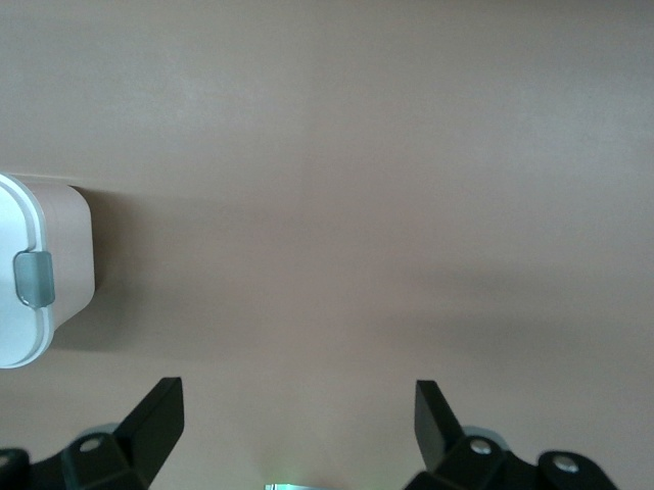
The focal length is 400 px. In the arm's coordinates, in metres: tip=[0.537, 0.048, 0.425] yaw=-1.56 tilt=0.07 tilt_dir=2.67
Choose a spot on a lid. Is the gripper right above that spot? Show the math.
Lid: pixel (26, 260)
Where the gripper would land: (328, 236)
Error right in the image ≈ -0.335 m
Error up in the image ≈ -0.001 m
Image right, in the arm's axes = (cos(yaw), sin(yaw)) = (cos(-1.56), sin(-1.56)) = (0.011, -1.000)
Image up, in the arm's axes = (-sin(yaw), cos(yaw)) = (1.000, 0.011)
Move = error right × image right + error up × image up = -0.335 × (0.011, -1.000) + (-0.001) × (1.000, 0.011) = (-0.005, 0.335) m
Goal = tip + move = (0.537, 0.048) + (-0.005, 0.335) = (0.532, 0.383) m
Distance to move = √((-0.005)² + 0.335²) = 0.335 m
Lined up (within 0.02 m)? 0.335 ≥ 0.02, so no
